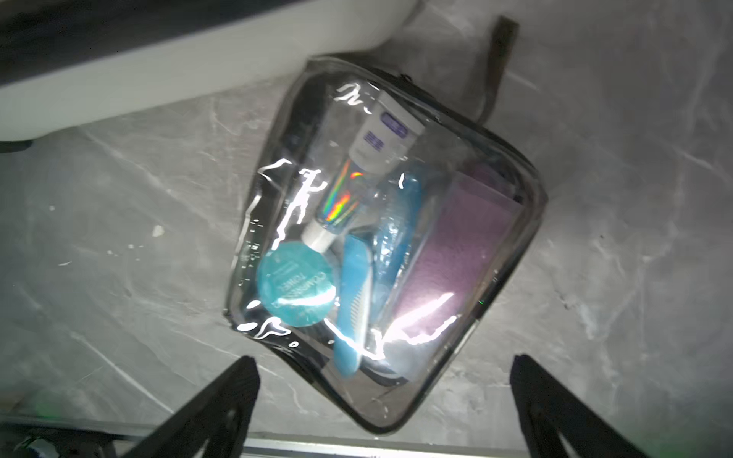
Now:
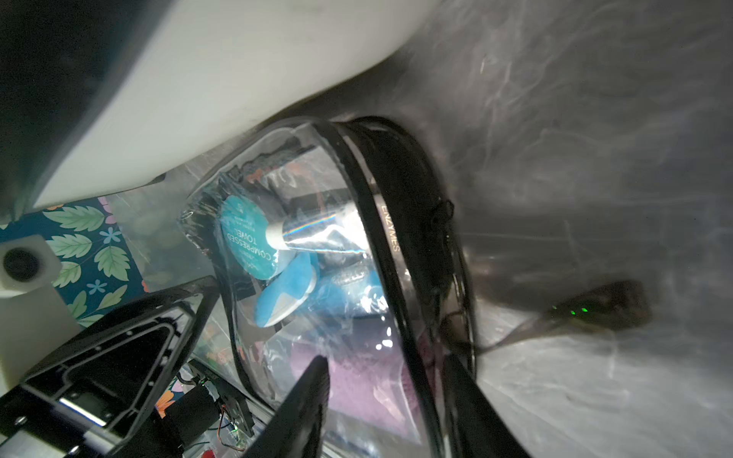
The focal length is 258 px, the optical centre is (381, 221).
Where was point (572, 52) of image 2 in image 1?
[447, 74]
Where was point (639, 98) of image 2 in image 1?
[473, 98]
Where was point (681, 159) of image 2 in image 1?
[489, 127]
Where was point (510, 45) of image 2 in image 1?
[420, 65]
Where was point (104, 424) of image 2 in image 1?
out of view
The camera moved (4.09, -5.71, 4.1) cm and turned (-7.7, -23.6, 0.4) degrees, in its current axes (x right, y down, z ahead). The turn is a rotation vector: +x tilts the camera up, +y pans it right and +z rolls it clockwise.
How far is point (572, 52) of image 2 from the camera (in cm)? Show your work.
Same point in image 1: (447, 74)
Lens distortion: small, but non-square pixels can throw off triangulation
Estimated depth ~ 7.3 cm
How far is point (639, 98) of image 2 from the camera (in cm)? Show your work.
Same point in image 1: (473, 98)
Lens distortion: small, but non-square pixels can throw off triangulation
Estimated depth ~ 6.8 cm
